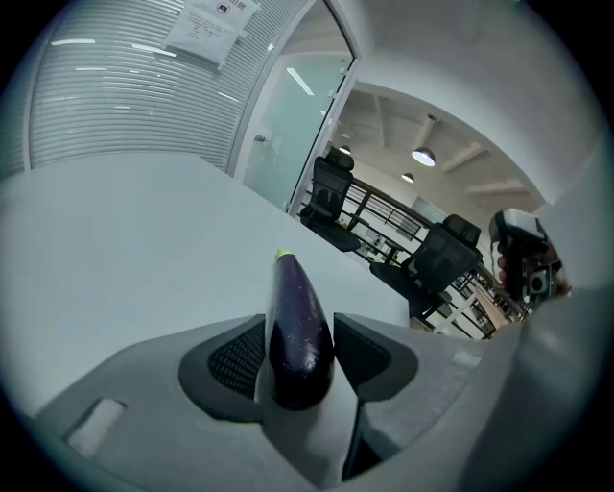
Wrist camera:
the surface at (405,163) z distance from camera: 12.9 feet
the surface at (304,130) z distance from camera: 4.8 feet
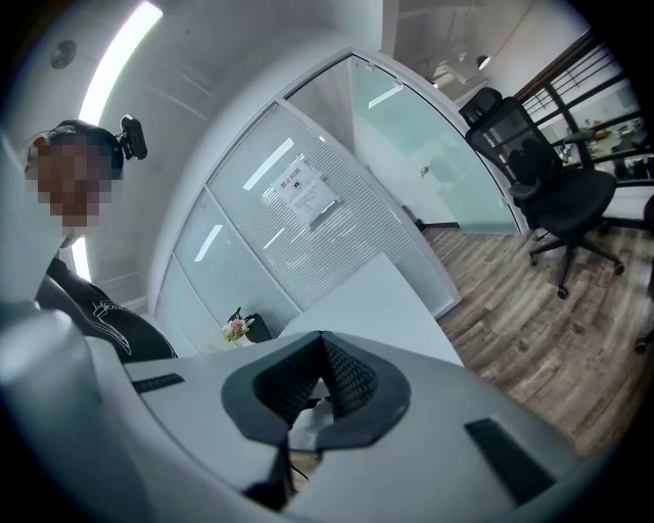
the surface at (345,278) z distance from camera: 4.0 feet
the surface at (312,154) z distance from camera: 3.6 feet
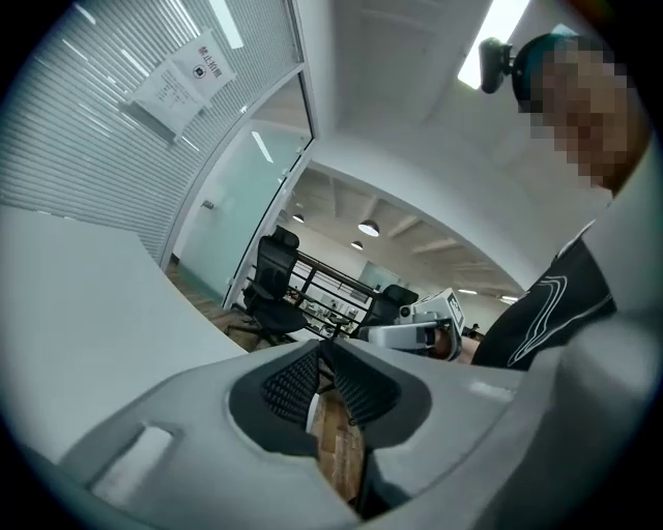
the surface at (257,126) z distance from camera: 5.6 feet
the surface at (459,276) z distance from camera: 17.1 feet
